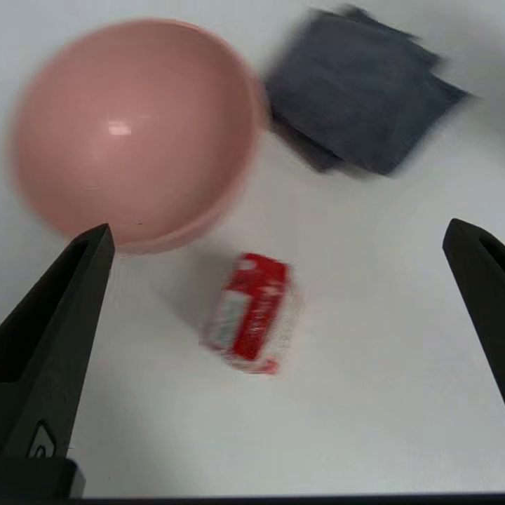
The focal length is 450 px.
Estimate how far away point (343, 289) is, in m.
0.292
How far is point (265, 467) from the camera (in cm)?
26.6
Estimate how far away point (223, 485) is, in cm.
26.5
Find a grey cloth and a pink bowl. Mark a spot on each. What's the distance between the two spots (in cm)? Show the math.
Grey cloth: at (360, 99), depth ~ 28.8 cm
Pink bowl: at (142, 113), depth ~ 32.5 cm
Difference in the image plane ~ 14.8 cm
Depth difference = 32.5 - 28.8 = 3.7 cm
Distance = sqrt(difference in the image plane**2 + depth difference**2) = sqrt(14.8**2 + 3.7**2) = 15.3 cm
